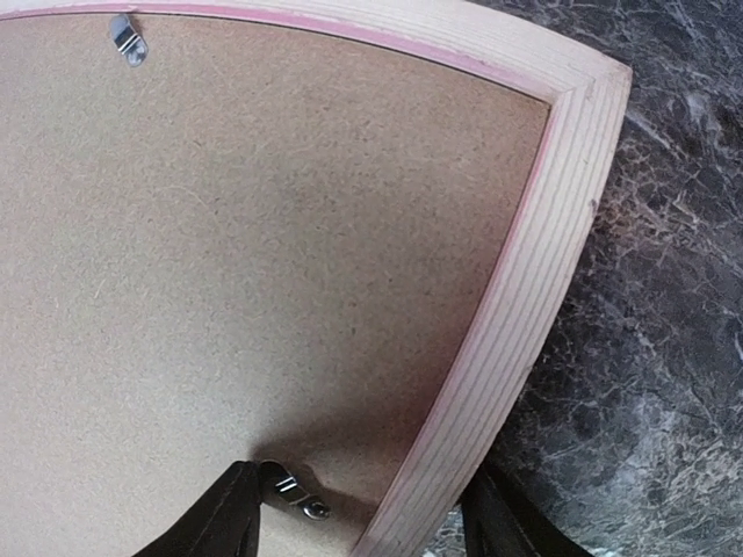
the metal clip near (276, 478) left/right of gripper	left
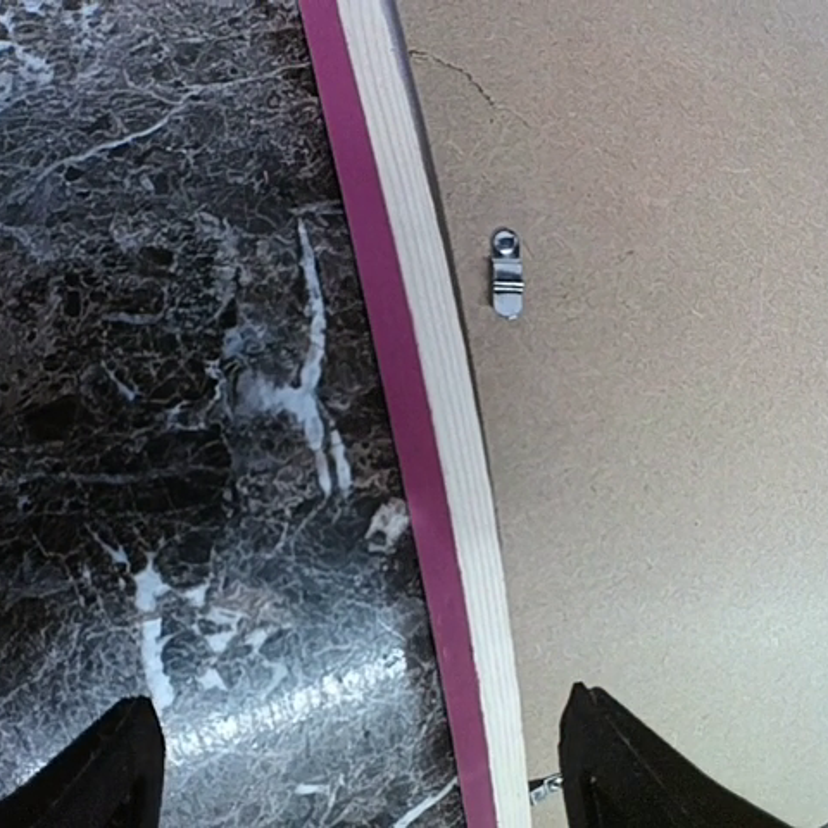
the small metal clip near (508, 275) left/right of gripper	right
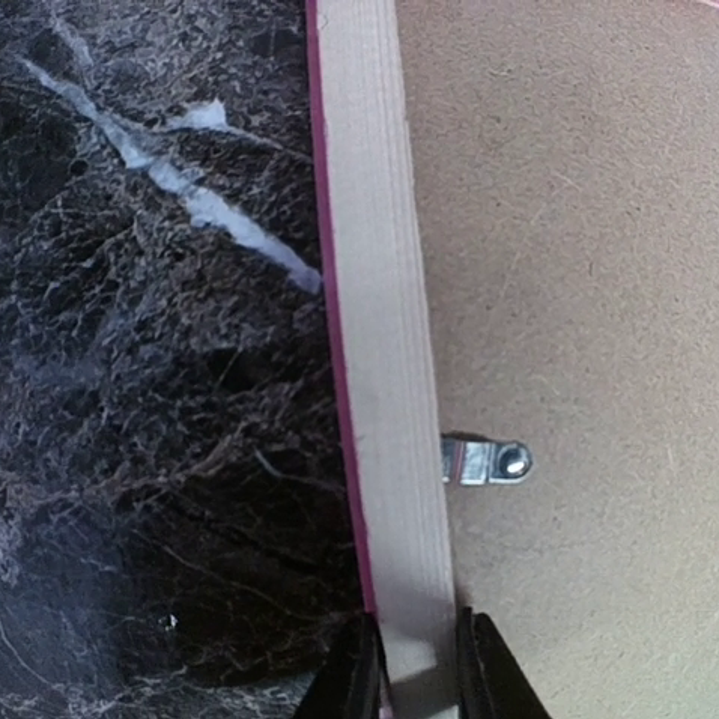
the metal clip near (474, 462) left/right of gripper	right
